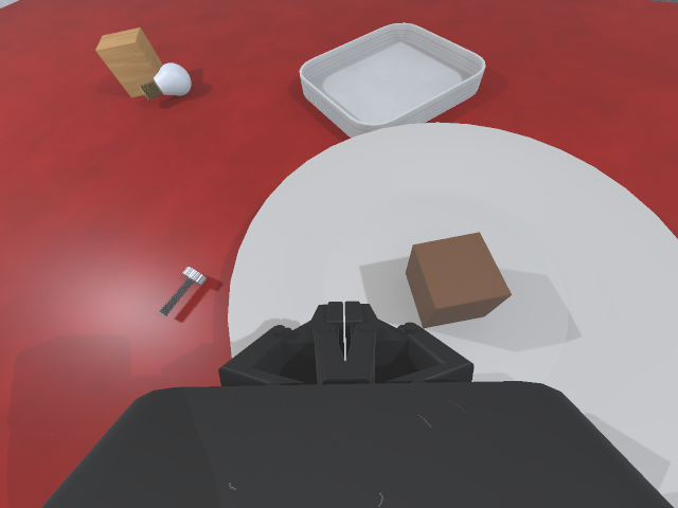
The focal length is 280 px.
sensor-to-bulb located at (167, 82) distance: 29.2 cm
depth at the tray located at (391, 78): 28.6 cm
the plate located at (538, 237) z distance from camera: 18.0 cm
range to the block located at (455, 279): 13.4 cm
deeper object, the point at (162, 82) vs the point at (373, 203): The point at (162, 82)
measured depth of the bolt located at (191, 280): 18.5 cm
closest between the point at (10, 68) and the point at (475, 240): The point at (475, 240)
depth of the point at (69, 97): 33.7 cm
